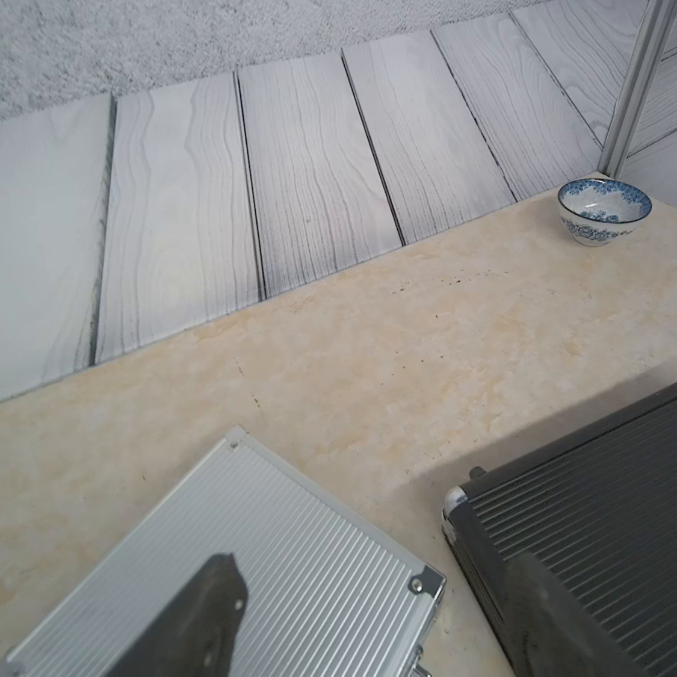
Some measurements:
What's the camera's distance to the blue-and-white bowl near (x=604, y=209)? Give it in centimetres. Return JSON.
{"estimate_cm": 57.8}

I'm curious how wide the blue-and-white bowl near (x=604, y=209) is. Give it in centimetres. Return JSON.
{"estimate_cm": 11.8}

